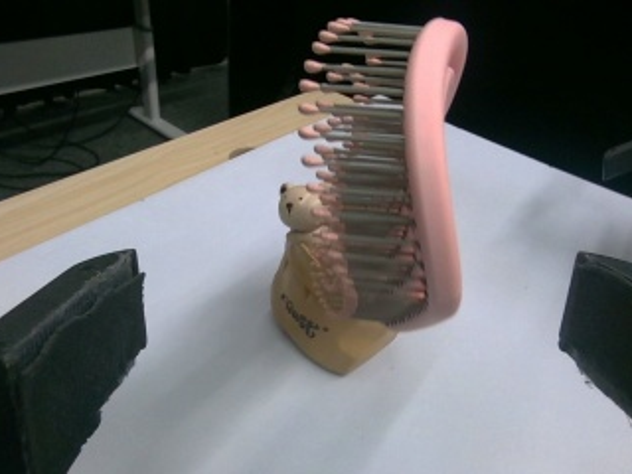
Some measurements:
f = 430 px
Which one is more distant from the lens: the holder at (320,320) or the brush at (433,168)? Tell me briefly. That would be the holder.
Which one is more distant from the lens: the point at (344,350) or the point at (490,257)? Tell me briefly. That would be the point at (490,257).
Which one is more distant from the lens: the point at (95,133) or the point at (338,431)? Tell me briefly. That would be the point at (95,133).
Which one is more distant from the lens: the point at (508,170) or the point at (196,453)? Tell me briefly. That would be the point at (508,170).
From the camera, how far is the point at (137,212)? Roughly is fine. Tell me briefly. That's 348 mm.
